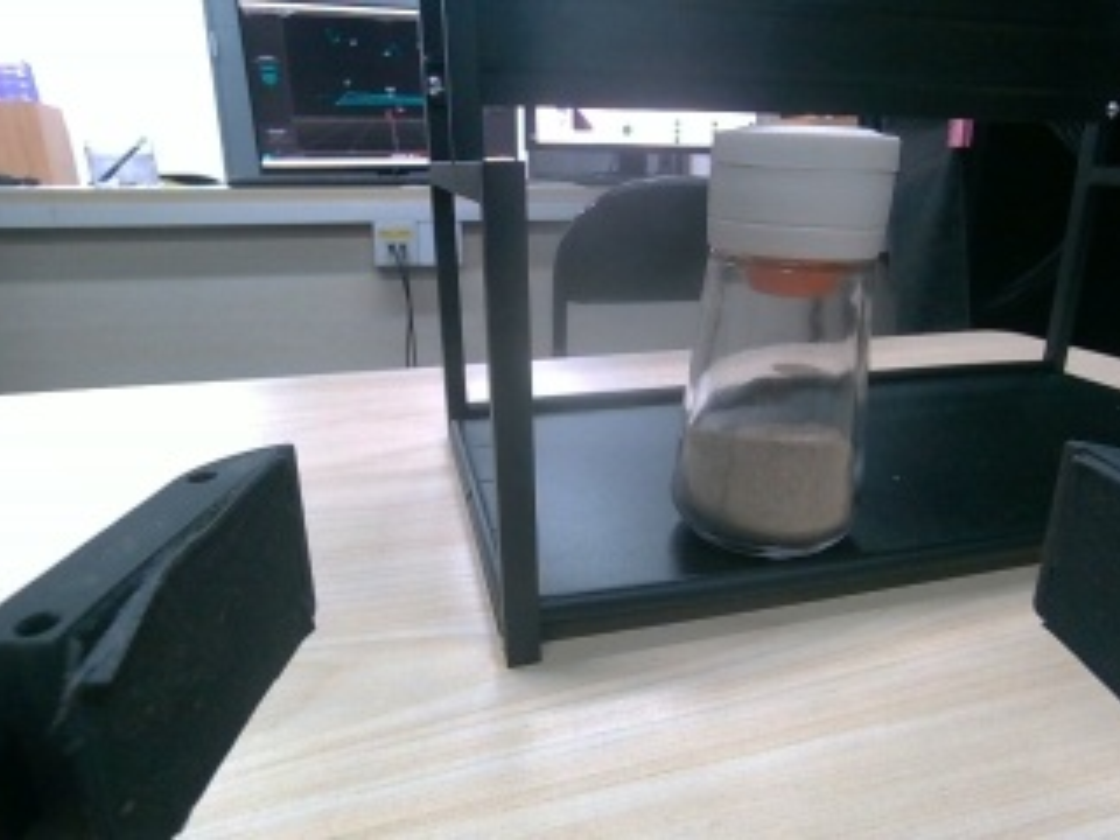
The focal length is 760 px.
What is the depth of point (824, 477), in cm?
31.5
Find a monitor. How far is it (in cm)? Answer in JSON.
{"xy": [316, 61], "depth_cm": 171.4}
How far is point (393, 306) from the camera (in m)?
1.604
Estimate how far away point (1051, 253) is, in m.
1.488
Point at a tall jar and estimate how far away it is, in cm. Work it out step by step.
Location: (764, 481)
Edge pixels: (757, 556), (809, 129)
Size in pixels = √((809 - 757)² + (556 - 129)²) = 430 px
Real size ≈ 16.8 cm
Depth = focal length × real size / size in pixels = 760 × 16.8 / 430 = 29.7 cm
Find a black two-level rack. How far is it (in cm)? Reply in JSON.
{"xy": [596, 561], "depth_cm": 31.9}
